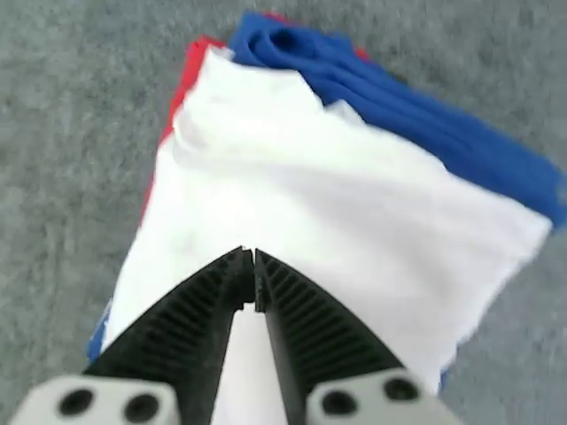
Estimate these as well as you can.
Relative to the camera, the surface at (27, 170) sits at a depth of 0.189 meters.
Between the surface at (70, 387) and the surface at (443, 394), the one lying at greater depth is the surface at (443, 394).
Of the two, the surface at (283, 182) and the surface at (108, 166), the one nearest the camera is the surface at (283, 182).
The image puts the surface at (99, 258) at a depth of 0.207 meters.
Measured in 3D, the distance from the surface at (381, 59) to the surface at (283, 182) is 0.100 meters.
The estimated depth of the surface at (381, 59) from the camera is 0.211 meters.
